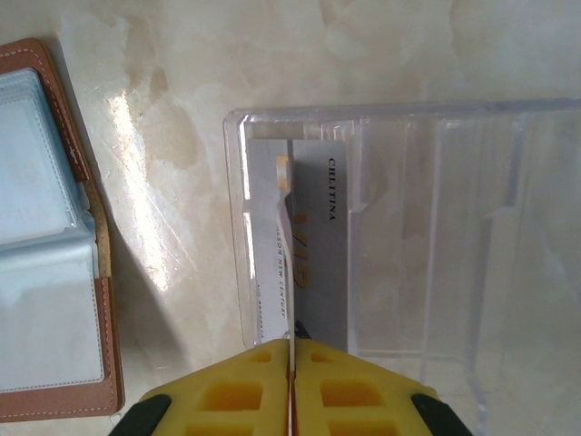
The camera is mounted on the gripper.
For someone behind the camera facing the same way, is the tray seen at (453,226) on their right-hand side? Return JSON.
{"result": "yes"}
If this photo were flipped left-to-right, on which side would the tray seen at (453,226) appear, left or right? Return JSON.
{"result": "left"}
